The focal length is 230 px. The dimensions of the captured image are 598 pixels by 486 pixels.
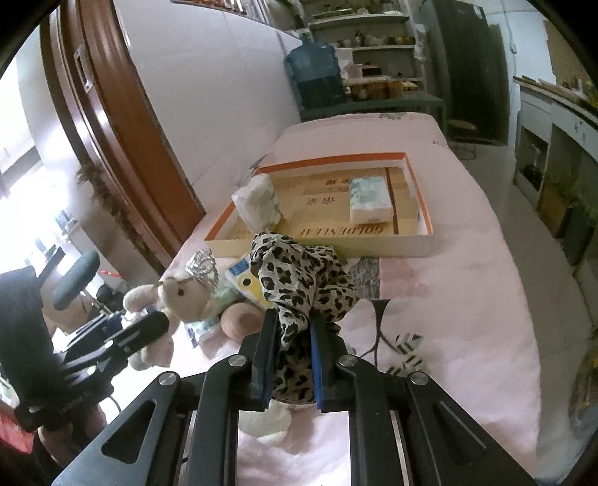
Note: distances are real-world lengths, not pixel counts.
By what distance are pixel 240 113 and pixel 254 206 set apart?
473mm

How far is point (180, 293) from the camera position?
0.147 metres

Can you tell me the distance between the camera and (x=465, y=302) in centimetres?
18.0

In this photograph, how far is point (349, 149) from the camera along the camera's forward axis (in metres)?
0.495

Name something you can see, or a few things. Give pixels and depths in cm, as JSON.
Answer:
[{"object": "teddy bear", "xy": [187, 295], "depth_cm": 14.8}, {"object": "shallow orange-rimmed cardboard box", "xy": [422, 209], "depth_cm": 25.1}, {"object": "leopard-print cloth", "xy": [295, 277], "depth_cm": 11.8}]

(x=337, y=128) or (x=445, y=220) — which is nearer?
(x=445, y=220)

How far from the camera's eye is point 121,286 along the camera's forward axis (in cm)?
120.1

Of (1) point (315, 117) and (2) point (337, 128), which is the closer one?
(2) point (337, 128)

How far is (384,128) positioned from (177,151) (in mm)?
545

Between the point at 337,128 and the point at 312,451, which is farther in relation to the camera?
the point at 337,128

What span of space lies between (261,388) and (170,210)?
405 mm

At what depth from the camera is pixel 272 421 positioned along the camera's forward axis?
0.437ft

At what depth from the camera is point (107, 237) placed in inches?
19.78

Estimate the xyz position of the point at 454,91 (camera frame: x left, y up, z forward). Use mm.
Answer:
(-1398, 1443, 1258)

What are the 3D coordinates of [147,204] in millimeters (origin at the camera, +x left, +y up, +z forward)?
(270, 95, 355)

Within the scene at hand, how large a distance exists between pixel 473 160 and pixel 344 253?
184.8cm

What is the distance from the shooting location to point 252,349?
8.9 cm

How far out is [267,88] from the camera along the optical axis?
2.399 feet
